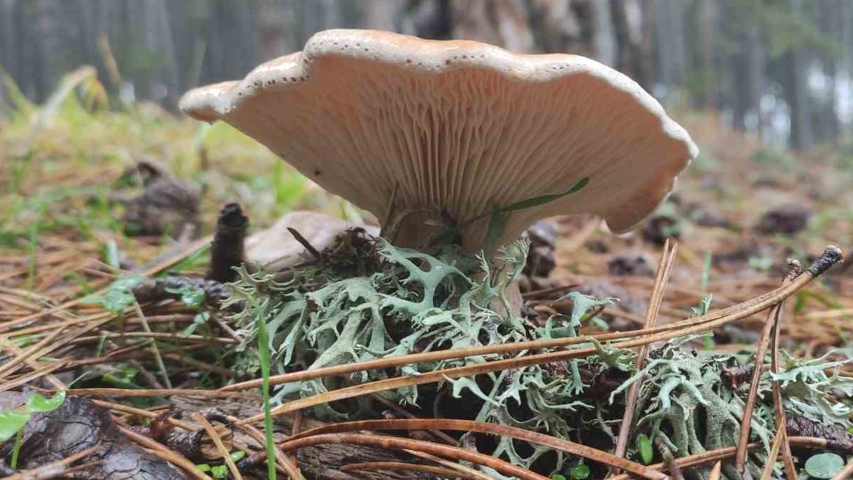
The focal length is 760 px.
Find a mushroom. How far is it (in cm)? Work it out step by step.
Location: (459, 135)
Opposite edges: (184, 99), (688, 163)
Apparent size = √((688 - 184)² + (163 - 99)²) = 508 px
Real size ≈ 9.2 cm
Depth = focal length × real size / apparent size = 760 × 9.2 / 508 = 13.8 cm
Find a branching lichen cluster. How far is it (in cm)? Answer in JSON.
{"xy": [562, 403], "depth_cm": 13.4}
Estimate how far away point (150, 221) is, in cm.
18.5
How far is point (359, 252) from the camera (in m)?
0.144
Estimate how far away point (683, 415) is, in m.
0.130
